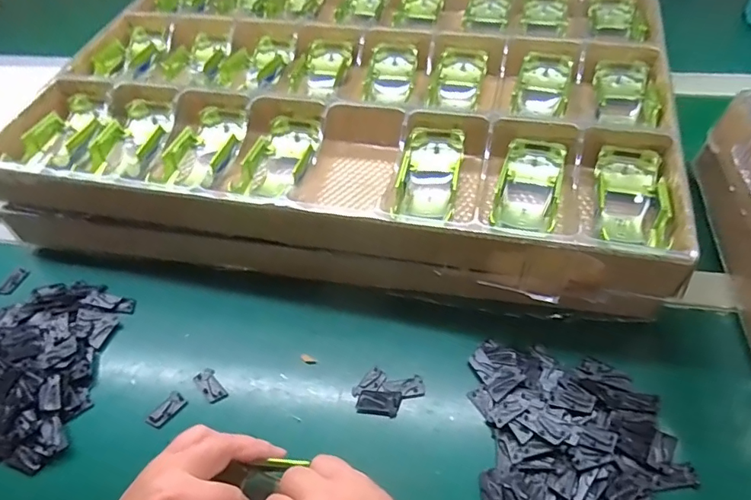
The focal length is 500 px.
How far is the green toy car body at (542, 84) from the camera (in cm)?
53.9
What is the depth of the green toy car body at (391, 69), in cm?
57.5
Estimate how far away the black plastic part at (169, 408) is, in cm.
43.9
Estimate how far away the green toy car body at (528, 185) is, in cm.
46.2
